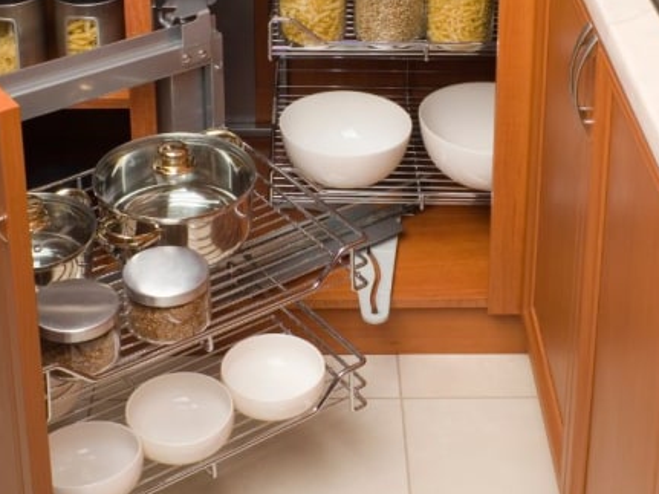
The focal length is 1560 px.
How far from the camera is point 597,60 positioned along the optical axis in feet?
5.88

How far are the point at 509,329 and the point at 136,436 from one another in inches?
29.9

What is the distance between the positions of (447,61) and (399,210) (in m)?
0.33

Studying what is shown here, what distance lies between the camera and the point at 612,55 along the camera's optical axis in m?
1.64

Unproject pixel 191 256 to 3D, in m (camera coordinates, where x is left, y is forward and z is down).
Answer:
(0.18, 2.08, 0.01)

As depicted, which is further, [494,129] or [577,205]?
[494,129]

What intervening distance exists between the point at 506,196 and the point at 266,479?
1.88ft

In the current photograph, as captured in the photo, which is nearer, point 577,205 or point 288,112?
point 577,205

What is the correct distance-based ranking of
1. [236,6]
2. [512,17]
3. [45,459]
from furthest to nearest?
1. [236,6]
2. [512,17]
3. [45,459]

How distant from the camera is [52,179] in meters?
2.76

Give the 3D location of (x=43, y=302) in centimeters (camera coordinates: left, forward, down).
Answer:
(36, 195, 7)

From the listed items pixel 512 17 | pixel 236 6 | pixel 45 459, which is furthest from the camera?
pixel 236 6

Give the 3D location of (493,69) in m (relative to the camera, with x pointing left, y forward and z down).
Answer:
(-0.30, 2.82, -0.32)

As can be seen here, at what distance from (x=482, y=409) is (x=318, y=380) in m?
0.39

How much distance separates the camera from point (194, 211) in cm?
225

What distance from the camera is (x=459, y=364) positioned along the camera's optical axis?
8.53 feet

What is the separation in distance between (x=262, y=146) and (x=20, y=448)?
3.86 ft

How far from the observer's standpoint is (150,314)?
6.68 ft

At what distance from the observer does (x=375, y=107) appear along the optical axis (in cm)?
259

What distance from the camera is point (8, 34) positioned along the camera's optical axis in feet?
7.91

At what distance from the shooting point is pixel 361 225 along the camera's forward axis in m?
2.63

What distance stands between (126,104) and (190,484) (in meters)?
0.59

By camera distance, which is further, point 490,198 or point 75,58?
point 490,198
